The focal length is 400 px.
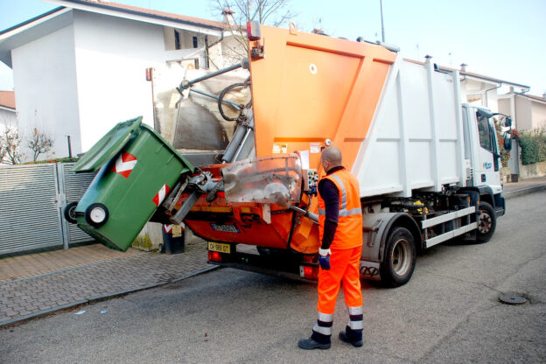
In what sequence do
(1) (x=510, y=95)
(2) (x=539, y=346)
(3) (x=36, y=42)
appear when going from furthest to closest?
(1) (x=510, y=95)
(3) (x=36, y=42)
(2) (x=539, y=346)

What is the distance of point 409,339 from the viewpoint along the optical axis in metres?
3.23

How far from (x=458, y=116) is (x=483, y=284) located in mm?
2686

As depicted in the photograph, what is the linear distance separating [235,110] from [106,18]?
11.4 meters

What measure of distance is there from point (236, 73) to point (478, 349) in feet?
13.3

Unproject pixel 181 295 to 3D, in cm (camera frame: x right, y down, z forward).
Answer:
(-110, 136, 486)

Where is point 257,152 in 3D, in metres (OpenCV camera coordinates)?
(-0.13, -0.25, 3.44)

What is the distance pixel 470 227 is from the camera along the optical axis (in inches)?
252

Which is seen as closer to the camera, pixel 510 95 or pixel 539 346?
pixel 539 346

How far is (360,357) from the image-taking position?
2.98 m

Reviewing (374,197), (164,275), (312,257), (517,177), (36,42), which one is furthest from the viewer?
(517,177)

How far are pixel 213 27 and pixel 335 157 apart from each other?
13.2 metres

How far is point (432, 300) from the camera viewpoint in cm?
410

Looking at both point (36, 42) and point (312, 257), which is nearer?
point (312, 257)

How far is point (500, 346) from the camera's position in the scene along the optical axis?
3.01m

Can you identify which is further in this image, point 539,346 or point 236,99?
point 236,99

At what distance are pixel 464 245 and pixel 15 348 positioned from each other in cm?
644

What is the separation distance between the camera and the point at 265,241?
13.0ft

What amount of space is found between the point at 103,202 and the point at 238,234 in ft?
4.80

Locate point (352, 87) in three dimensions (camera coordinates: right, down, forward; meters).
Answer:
(0.81, -0.98, 4.16)

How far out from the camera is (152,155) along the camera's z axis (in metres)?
3.40

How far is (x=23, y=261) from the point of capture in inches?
280

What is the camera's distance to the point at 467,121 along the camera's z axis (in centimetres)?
652
